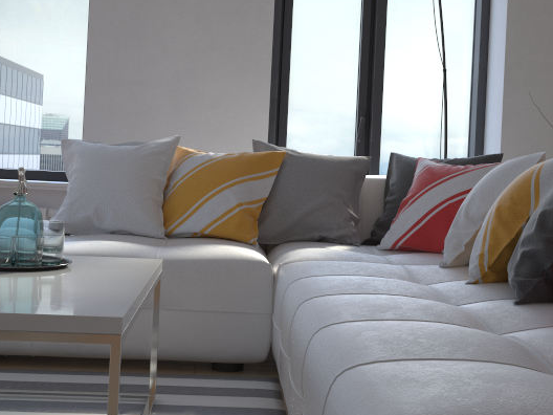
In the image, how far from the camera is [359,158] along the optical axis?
4.15 m

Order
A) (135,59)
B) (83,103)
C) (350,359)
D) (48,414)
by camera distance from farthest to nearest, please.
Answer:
(83,103), (135,59), (48,414), (350,359)

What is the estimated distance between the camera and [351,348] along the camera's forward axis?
174cm

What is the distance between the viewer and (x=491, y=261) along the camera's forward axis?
269 cm

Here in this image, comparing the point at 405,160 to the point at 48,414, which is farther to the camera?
the point at 405,160

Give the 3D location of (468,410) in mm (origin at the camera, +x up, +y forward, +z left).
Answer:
(-269, 1247, -256)

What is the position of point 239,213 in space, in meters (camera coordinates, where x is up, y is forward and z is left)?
(-0.02, 3.80, 0.15)

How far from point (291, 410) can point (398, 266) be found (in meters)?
0.97

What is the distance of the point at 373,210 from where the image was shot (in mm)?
4161

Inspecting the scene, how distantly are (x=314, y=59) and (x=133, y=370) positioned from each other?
9.00 feet

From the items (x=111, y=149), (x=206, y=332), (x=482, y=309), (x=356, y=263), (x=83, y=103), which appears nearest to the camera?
(x=482, y=309)

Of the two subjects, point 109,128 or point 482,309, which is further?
point 109,128

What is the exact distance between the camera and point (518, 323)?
2.11 meters

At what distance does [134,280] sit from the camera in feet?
7.66

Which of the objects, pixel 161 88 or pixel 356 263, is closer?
pixel 356 263

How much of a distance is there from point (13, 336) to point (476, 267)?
1429 mm

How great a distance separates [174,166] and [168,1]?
1.34 metres

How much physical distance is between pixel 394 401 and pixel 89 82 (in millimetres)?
3985

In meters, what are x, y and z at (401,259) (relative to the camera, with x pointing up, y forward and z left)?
(-0.19, 3.42, -0.46)

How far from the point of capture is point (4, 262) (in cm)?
241

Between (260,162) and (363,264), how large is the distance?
1060 mm

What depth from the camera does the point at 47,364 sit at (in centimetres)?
338

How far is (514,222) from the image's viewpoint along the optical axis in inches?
107
